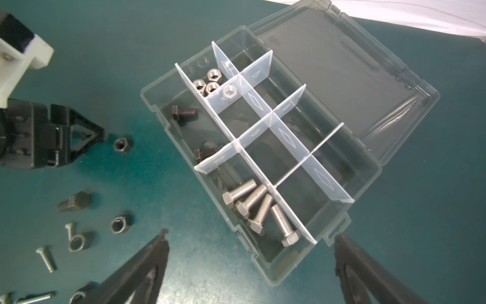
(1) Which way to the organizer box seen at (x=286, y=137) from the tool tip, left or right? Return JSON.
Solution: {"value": "right"}
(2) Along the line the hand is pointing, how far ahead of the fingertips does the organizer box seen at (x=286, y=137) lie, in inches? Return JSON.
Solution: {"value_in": 6.6}
